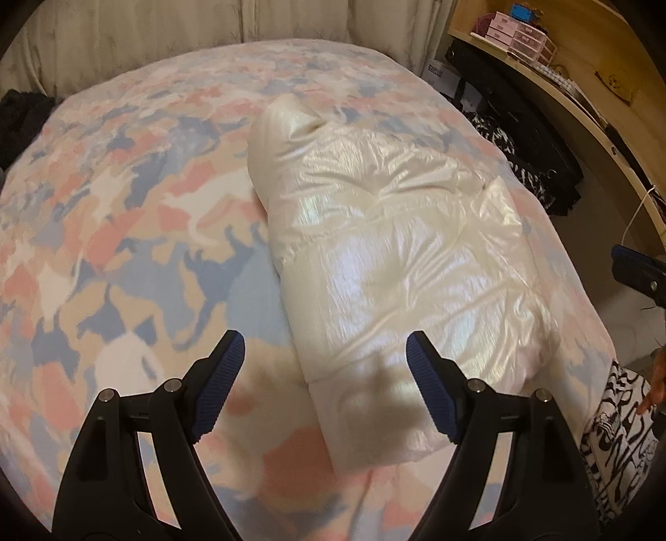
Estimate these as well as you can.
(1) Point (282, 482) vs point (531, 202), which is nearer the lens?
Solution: Point (282, 482).
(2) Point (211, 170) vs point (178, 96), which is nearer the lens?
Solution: Point (211, 170).
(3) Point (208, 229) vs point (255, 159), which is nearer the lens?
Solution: Point (255, 159).
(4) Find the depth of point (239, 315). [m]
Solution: 0.281 metres.
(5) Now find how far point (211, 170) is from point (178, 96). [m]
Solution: 0.445 metres.
